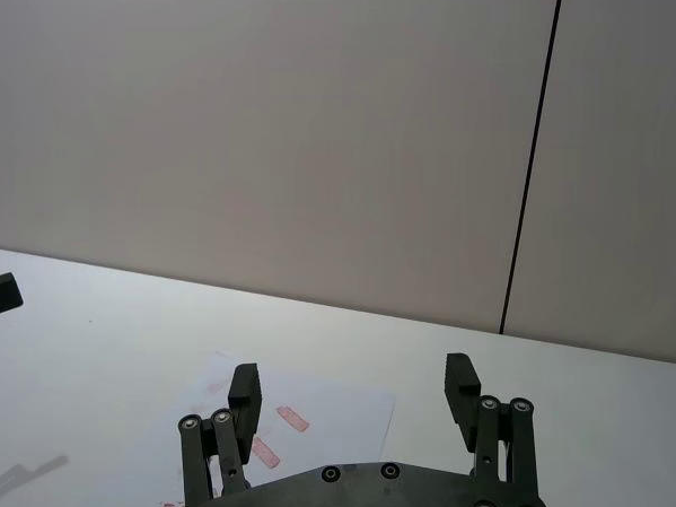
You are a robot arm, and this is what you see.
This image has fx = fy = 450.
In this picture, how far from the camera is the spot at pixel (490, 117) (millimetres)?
451 millimetres

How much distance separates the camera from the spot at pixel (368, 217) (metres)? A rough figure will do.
0.54 metres

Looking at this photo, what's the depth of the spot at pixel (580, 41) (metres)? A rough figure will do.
0.40 metres

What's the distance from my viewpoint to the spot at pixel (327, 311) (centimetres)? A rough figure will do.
57 centimetres

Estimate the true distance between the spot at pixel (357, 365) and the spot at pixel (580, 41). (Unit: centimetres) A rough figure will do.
38 centimetres

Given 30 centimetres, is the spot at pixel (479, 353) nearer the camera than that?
no

